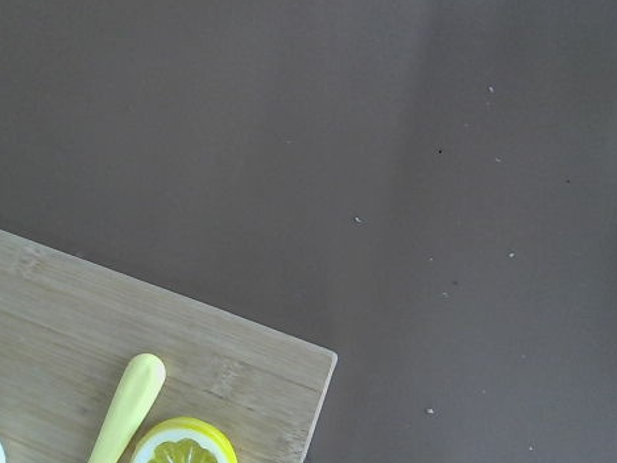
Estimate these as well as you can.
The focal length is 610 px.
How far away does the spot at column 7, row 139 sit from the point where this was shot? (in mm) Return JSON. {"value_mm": 378}
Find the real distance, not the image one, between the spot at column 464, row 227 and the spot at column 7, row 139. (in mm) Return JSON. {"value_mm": 282}
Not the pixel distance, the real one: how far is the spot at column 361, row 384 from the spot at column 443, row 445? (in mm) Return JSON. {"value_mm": 54}
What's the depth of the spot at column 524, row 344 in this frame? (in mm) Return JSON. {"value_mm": 331}
